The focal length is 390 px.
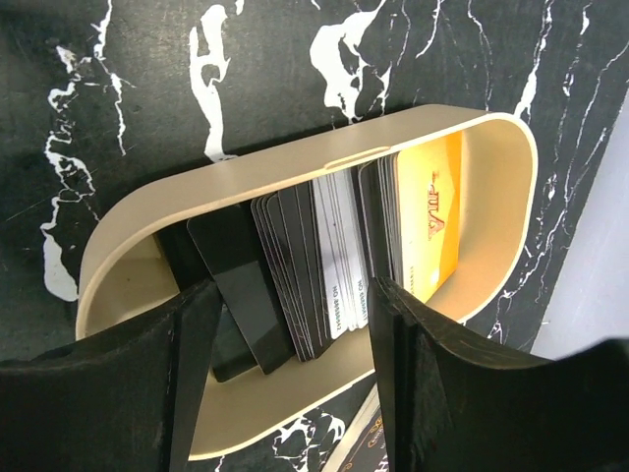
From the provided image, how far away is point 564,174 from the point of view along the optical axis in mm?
267

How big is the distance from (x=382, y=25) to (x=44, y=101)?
125 mm

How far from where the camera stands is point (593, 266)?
34.5 centimetres

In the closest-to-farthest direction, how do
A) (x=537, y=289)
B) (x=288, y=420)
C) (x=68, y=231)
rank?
1. (x=68, y=231)
2. (x=288, y=420)
3. (x=537, y=289)

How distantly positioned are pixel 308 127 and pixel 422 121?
0.045 m

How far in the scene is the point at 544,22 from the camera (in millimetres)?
200

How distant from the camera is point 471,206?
0.203 metres

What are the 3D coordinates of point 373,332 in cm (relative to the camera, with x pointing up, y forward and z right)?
(-3.3, 13.7, 2.1)

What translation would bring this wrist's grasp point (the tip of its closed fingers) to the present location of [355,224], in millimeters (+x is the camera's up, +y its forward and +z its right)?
(23, 12, 25)

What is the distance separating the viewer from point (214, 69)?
0.434ft

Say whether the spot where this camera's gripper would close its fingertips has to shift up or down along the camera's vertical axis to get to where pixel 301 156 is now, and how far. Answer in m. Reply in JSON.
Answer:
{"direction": "up", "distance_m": 0.045}

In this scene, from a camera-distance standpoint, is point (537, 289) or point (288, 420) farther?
point (537, 289)

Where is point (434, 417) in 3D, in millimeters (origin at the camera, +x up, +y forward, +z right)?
(-35, 75, 23)

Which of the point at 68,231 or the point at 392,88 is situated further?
the point at 392,88

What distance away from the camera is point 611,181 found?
30.6 cm

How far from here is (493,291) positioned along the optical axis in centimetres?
19.5

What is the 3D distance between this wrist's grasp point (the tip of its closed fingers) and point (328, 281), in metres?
0.022

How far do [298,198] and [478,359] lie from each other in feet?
0.302

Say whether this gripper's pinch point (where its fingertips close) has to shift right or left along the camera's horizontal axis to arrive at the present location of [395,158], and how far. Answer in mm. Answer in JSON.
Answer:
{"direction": "right", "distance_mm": 39}

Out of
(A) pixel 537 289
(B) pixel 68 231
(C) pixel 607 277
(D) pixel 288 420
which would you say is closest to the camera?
(B) pixel 68 231

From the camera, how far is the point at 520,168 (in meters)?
0.174

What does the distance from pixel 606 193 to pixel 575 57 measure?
0.139 metres

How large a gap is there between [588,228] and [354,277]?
25.7cm

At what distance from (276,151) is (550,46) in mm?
174

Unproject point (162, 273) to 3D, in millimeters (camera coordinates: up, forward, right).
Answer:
(-13, 147, -58)

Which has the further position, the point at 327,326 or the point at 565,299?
the point at 565,299

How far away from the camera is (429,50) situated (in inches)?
6.77
